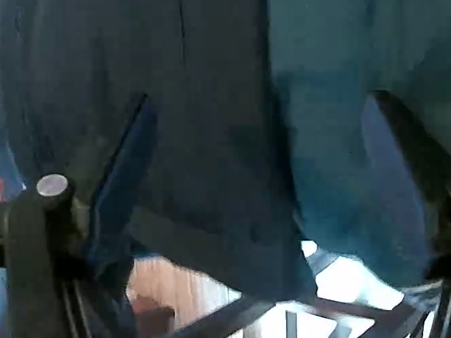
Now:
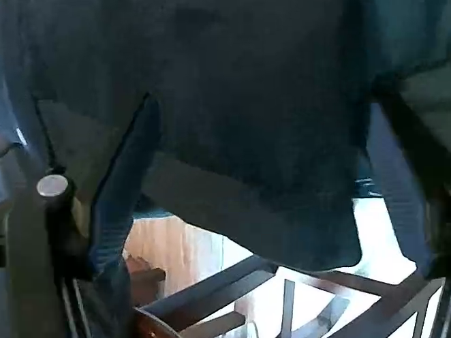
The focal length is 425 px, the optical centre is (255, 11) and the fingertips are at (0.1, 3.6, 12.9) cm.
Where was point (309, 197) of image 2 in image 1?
[266, 241]
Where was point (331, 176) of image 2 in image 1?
[280, 224]
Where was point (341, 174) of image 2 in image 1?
[287, 222]
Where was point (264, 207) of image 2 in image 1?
[232, 250]
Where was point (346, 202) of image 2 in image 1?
[295, 244]
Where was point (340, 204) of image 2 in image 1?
[291, 245]
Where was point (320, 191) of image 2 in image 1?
[273, 236]
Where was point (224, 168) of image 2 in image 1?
[194, 220]
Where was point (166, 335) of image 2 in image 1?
out of view
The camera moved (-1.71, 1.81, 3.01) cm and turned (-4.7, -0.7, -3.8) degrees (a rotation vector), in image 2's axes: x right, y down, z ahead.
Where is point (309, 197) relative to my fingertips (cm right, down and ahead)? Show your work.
In image 1: (266, 241)
Lens distortion: too large to triangulate
Estimated depth ≈ 13.1 cm
Right of the camera ≈ 1.8 cm
Down from the camera ≈ 6.2 cm
From the fingertips = (right, down, depth) − fingertips = (1.8, 6.2, 13.1) − (0.1, 3.6, 12.9) = (1.7, 2.6, 0.2) cm
Is that point where the fingertips would close? no
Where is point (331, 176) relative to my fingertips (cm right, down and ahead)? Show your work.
In image 1: (280, 224)
Lens distortion: too large to triangulate
Estimated depth ≈ 13.0 cm
Right of the camera ≈ 2.5 cm
Down from the camera ≈ 5.4 cm
From the fingertips = (right, down, depth) − fingertips = (2.5, 5.4, 13.0) − (0.1, 3.6, 12.9) = (2.4, 1.8, 0.1) cm
Is that point where the fingertips would close? maybe
